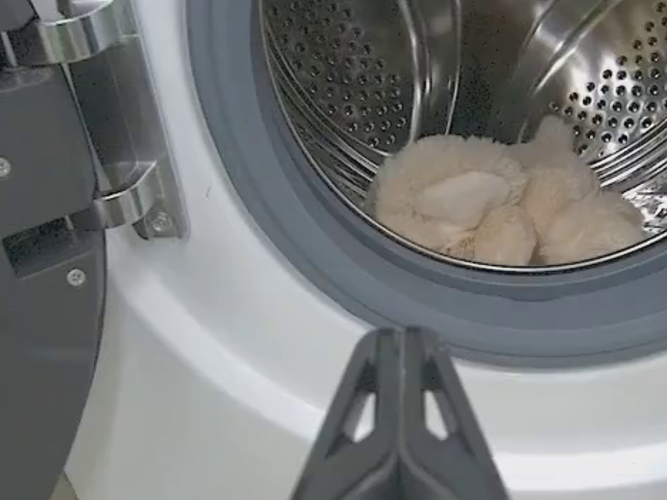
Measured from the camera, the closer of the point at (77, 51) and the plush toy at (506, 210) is the point at (77, 51).
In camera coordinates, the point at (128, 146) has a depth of 35 centimeters.
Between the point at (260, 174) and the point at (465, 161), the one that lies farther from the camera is the point at (465, 161).
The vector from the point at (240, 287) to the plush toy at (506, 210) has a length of 20 centimeters.
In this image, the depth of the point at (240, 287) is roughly 39 centimeters.
